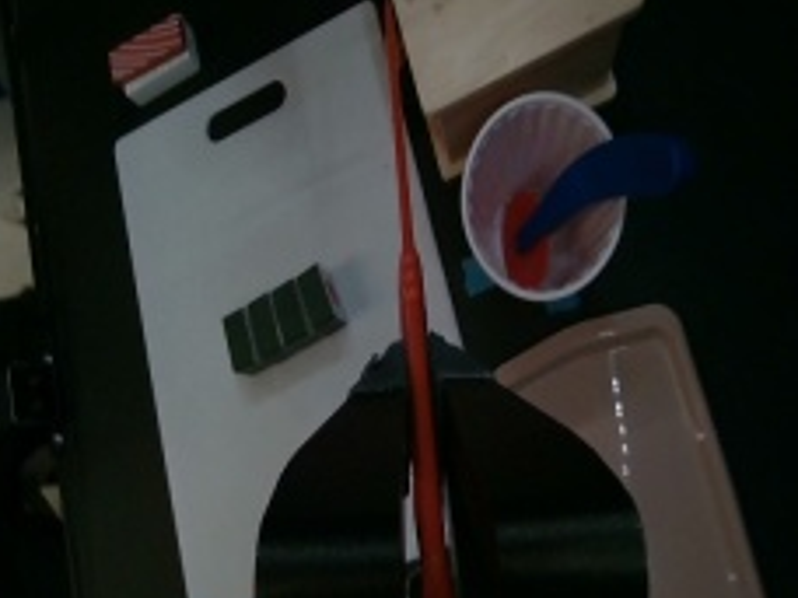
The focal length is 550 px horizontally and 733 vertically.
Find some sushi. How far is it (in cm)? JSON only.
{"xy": [288, 323], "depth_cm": 44.4}
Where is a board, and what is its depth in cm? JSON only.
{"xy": [257, 190], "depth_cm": 50.9}
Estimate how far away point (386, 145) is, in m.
0.49
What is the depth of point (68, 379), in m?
0.53
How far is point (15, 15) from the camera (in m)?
0.60
